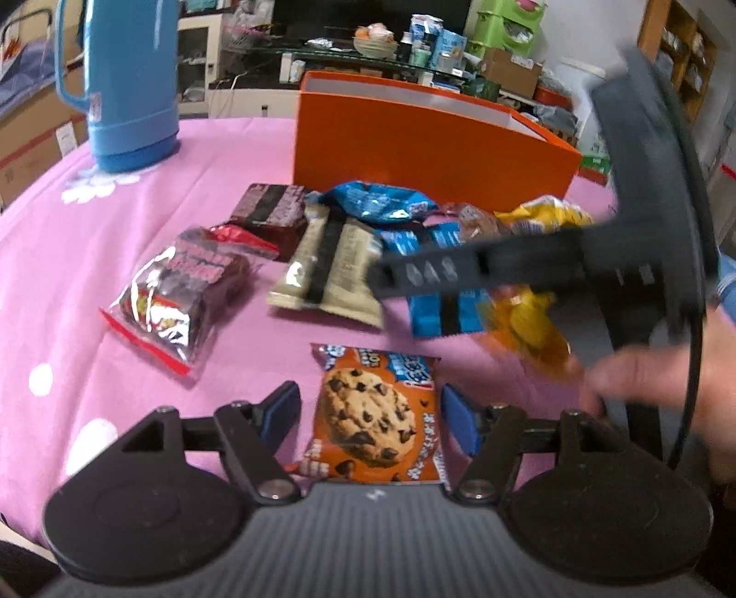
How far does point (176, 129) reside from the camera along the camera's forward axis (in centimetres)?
33.7

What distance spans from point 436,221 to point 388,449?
23.7 cm

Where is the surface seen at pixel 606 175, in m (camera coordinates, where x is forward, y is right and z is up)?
(1.581, 1.344, 0.765)

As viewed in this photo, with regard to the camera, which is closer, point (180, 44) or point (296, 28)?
point (180, 44)

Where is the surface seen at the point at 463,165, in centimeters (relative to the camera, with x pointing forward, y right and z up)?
(28.6, 7.7, 12.8)

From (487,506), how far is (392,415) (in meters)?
0.086

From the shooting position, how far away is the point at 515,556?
4.3cm

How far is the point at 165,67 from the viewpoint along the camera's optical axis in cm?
26.8

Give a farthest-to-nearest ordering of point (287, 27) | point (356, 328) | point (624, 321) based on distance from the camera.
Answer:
point (287, 27)
point (356, 328)
point (624, 321)

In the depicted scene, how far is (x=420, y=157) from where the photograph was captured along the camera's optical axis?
277mm

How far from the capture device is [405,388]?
15.3 cm

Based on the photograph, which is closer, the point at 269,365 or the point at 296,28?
the point at 269,365

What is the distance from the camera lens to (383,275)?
0.515 ft

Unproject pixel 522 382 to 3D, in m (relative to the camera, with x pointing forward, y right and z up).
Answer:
(0.196, 0.089, -0.048)

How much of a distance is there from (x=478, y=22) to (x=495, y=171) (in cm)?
200.9

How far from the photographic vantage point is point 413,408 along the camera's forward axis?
0.146 metres

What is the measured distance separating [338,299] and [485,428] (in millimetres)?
115

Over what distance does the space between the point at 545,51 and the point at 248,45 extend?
6.049ft

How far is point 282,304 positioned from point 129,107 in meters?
0.324

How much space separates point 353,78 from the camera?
353mm

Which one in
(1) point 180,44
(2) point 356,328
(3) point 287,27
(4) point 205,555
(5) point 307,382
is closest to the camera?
(4) point 205,555

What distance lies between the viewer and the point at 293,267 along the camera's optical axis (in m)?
0.199

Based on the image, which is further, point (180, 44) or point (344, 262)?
point (180, 44)
